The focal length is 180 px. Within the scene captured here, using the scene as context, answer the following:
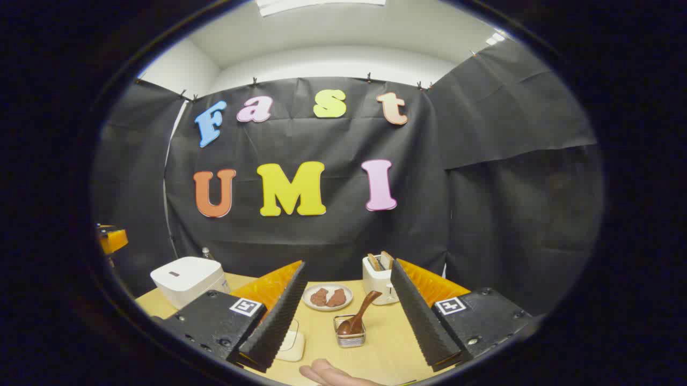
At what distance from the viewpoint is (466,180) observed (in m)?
0.798

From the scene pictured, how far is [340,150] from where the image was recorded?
900 millimetres

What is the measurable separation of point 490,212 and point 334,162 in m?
0.873

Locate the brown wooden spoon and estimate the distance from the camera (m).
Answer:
[356, 319], 0.352 m

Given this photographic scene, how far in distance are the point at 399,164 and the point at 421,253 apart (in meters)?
0.626

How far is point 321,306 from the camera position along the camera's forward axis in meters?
0.505

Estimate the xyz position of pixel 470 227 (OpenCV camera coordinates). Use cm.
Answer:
(69.8, 19.4, 75.9)

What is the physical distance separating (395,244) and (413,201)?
0.302m

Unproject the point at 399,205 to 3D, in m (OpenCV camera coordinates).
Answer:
(0.308, 0.057, 0.943)

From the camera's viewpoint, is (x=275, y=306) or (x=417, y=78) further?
(x=417, y=78)

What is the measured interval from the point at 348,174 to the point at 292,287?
2.742 ft

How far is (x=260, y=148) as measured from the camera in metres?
0.835

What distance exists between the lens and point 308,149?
0.872 meters

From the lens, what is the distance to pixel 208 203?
2.545 ft

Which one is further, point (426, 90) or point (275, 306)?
point (426, 90)

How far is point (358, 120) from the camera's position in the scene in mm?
924

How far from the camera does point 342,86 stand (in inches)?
35.94

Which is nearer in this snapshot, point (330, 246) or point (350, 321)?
point (350, 321)
